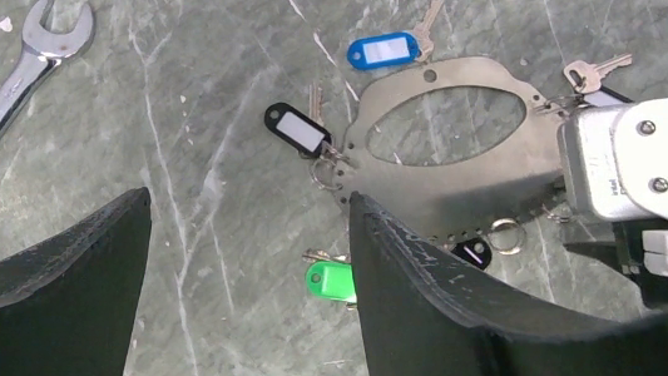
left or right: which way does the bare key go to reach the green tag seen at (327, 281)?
Left
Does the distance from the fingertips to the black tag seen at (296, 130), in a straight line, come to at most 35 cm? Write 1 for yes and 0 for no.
1
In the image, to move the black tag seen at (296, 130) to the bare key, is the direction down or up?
Up
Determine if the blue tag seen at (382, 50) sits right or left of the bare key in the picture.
Left
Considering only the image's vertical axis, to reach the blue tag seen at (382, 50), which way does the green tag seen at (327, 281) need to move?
Up
